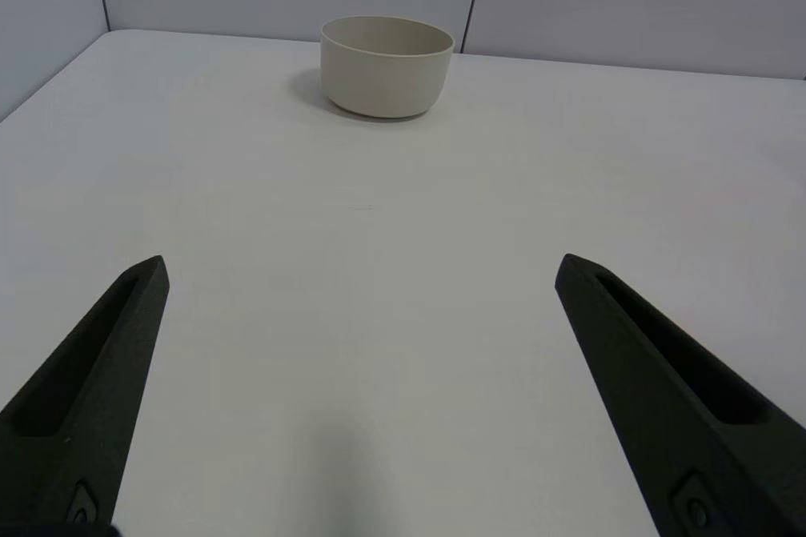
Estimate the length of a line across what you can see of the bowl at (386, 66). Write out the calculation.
True span ≈ 10.2 cm
Edges: (320, 63), (446, 70)
Span in the image = √((446 - 320)² + (70 - 63)²) = 126 px
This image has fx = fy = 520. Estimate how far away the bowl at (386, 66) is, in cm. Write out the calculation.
Distance from the camera = focal length × true span / span in the image = 520 × 10.2 / 126 = 42.1 cm
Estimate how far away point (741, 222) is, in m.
0.349
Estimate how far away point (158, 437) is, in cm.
20.0
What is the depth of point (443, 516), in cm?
18.4
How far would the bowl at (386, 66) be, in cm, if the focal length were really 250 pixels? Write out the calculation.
Distance from the camera = focal length × true span / span in the image = 250 × 10.2 / 126 = 20.2 cm
